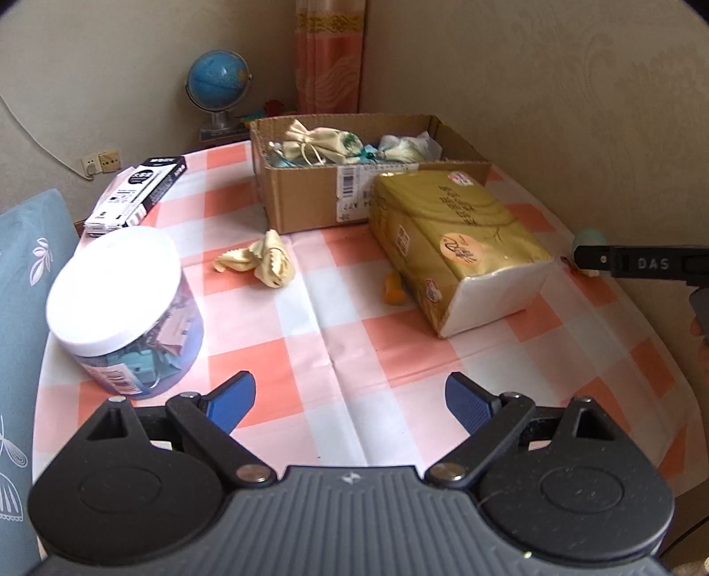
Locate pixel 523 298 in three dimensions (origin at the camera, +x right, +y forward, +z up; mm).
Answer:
(134, 231, 0)

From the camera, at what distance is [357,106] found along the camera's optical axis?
84.2 centimetres

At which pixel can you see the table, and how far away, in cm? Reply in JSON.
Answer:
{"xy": [354, 344], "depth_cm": 22.2}

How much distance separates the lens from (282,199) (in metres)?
0.261

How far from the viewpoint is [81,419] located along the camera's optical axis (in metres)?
0.163

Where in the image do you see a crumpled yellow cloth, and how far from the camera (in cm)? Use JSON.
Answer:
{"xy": [261, 260], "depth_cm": 24.4}

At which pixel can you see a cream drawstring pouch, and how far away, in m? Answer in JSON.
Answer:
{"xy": [317, 142], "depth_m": 0.284}

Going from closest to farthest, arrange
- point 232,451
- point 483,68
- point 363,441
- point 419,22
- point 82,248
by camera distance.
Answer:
point 232,451
point 363,441
point 82,248
point 483,68
point 419,22

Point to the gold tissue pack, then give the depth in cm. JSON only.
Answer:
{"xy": [456, 240], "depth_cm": 20.8}

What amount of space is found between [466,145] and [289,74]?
1.027m

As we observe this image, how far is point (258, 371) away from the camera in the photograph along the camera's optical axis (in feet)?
0.671

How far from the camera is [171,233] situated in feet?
0.973

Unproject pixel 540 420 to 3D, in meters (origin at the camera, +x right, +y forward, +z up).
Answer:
(0.054, 0.078, -0.035)

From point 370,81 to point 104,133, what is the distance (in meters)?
0.990

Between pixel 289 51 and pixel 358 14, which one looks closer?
pixel 358 14

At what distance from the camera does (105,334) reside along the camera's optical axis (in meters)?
0.137

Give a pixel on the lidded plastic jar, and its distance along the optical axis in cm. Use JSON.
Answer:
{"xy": [126, 310], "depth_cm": 14.8}

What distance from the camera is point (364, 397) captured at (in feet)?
0.646

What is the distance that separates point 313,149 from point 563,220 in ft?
1.076

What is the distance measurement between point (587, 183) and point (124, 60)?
4.397ft

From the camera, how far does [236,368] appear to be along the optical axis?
0.671 feet

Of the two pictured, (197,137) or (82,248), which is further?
(197,137)
